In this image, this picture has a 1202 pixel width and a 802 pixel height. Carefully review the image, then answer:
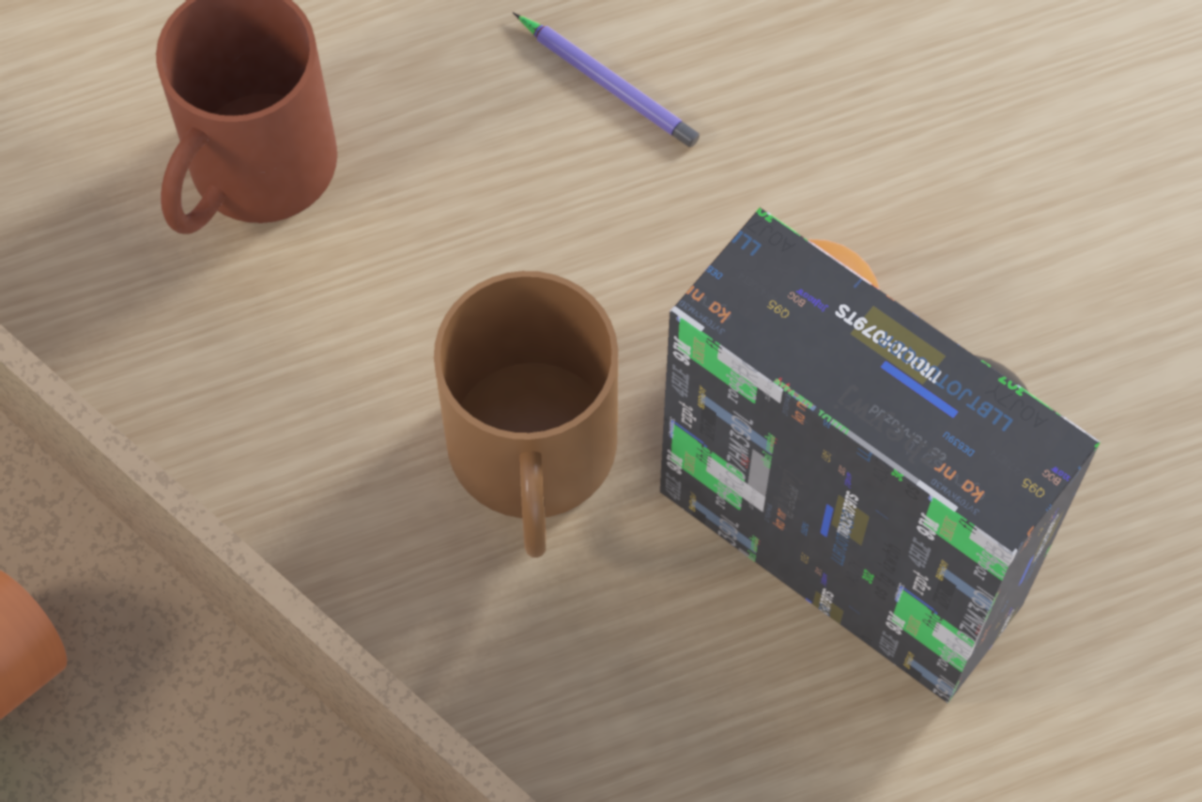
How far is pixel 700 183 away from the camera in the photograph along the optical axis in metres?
1.298

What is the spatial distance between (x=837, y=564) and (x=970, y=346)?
0.572 feet

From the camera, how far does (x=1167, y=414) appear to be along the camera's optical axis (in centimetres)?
124.8

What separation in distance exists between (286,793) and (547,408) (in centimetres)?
22.5

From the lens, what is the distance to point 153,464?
110.9cm

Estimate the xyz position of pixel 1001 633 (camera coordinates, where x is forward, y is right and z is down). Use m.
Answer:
(1.202, 0.189, 0.110)

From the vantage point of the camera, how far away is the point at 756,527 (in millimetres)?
1176

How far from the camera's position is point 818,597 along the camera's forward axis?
3.922 ft

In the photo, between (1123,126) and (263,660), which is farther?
(1123,126)

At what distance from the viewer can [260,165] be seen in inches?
48.61

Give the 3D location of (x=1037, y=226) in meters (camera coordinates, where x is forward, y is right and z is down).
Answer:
(1.288, 0.221, -0.088)

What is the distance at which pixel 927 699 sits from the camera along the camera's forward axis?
1.191 meters

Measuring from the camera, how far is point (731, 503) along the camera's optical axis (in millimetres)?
1175

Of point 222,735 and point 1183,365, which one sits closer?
point 222,735

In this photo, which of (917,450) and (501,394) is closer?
(917,450)

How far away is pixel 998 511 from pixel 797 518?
14.3cm

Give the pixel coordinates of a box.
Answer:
(861, 453)

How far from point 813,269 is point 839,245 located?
0.604 feet
